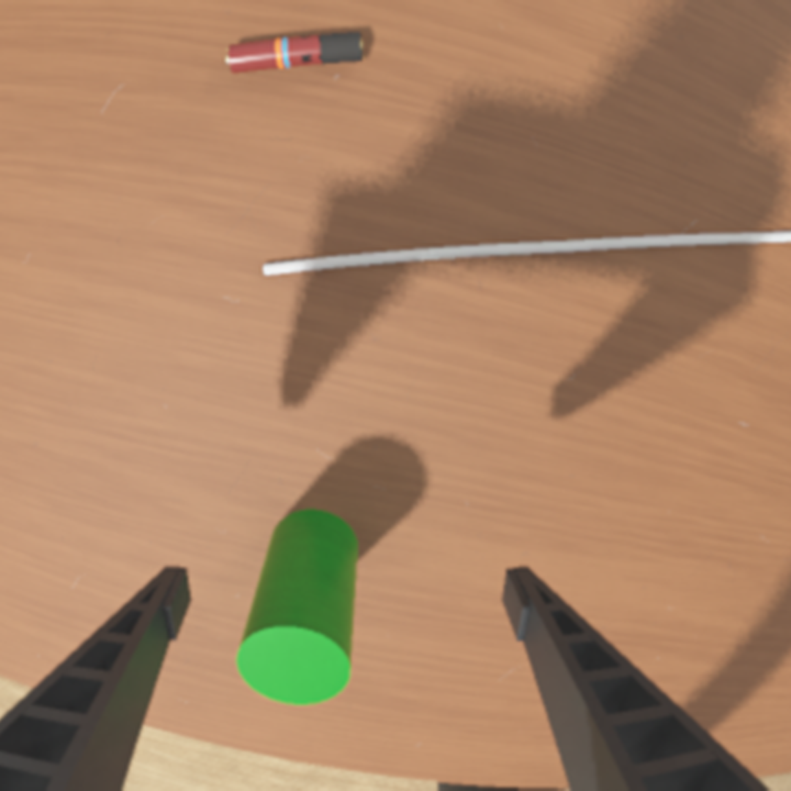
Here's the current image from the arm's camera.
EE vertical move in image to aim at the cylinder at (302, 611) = down
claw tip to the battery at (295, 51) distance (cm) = 16.7
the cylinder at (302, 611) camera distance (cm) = 17.9
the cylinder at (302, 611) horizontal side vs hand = left
